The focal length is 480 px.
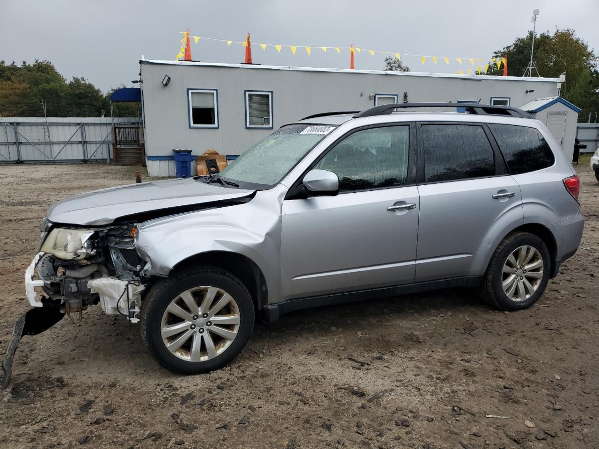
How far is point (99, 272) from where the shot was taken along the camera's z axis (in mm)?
3346

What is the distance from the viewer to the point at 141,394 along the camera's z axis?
3.19 m

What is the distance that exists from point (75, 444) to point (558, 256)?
14.3 ft

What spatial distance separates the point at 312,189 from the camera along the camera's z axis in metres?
3.53

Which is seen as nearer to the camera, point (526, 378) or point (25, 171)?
point (526, 378)

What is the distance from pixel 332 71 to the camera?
1725 centimetres

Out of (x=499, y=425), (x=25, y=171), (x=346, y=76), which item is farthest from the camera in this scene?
(x=25, y=171)

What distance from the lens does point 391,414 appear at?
117 inches

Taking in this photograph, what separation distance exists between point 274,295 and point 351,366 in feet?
2.52

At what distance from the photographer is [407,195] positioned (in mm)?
3957

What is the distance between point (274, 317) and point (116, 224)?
132 centimetres

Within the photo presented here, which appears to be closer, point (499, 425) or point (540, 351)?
point (499, 425)

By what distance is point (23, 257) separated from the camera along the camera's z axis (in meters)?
6.42

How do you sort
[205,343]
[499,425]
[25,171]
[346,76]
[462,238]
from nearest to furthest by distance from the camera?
1. [499,425]
2. [205,343]
3. [462,238]
4. [346,76]
5. [25,171]

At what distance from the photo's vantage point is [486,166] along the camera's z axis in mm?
4379

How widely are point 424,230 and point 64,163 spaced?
25933 millimetres

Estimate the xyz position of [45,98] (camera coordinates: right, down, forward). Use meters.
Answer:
(-22.28, -11.07, 42.28)

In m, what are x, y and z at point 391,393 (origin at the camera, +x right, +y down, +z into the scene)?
(0.61, 1.12, 3.21)

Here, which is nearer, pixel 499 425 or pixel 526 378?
pixel 499 425

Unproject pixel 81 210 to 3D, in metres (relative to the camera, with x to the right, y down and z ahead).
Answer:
(-1.54, -0.10, 3.41)

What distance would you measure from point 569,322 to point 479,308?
770mm

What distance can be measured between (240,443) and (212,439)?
0.16m

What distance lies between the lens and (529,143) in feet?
15.2
